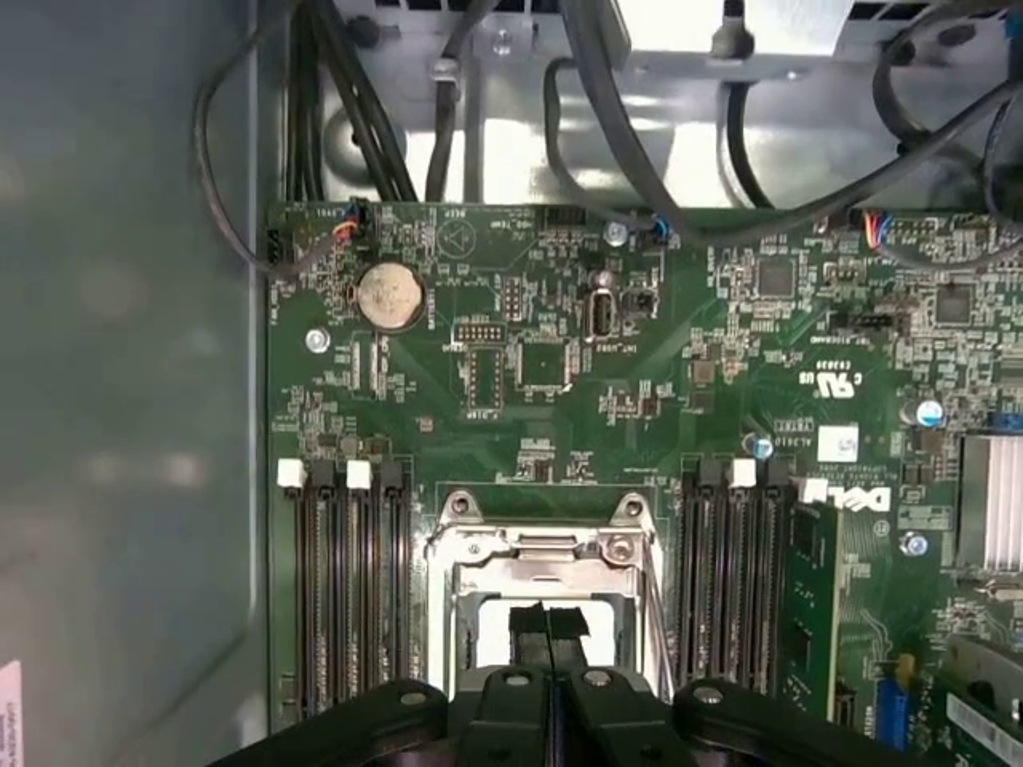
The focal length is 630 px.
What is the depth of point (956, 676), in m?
0.18
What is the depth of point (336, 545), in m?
0.20
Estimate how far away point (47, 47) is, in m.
0.11
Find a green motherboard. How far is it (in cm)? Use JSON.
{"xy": [790, 395], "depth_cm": 20.7}
